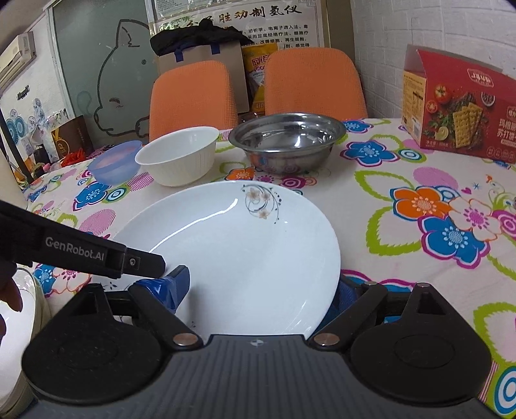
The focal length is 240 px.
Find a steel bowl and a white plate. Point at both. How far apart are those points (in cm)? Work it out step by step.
Steel bowl: pixel (286, 141), depth ≈ 31.5 cm
White plate: pixel (242, 251), depth ≈ 16.9 cm
Gap across the image ≈ 13.2 cm
Depth gap = 31.5 − 16.9 = 14.6 cm
Distance = √(gap across the image² + depth gap²) = √(13.2² + 14.6²) = 19.7 cm
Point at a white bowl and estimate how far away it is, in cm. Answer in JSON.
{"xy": [177, 160], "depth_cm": 25.0}
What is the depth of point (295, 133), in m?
0.313
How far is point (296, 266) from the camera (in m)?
0.147
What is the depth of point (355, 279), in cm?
15.6
